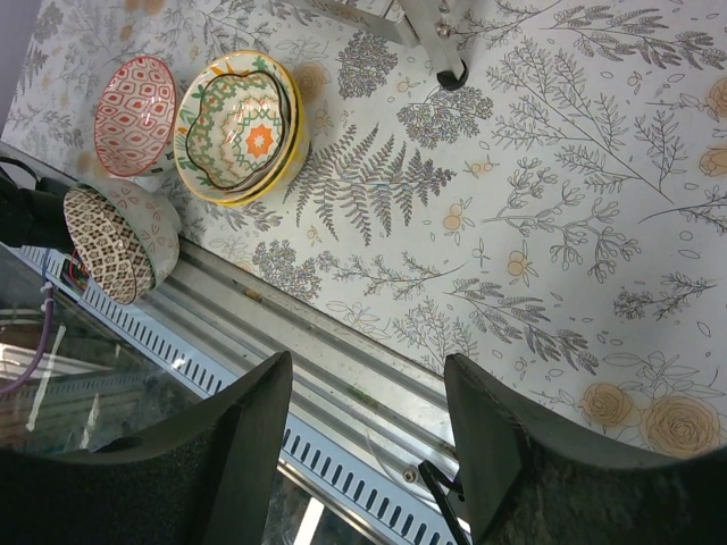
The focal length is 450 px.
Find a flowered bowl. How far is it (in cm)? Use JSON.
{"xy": [138, 105], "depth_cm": 44.6}
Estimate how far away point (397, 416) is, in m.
0.342
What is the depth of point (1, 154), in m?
0.637
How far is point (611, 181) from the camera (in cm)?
28.9
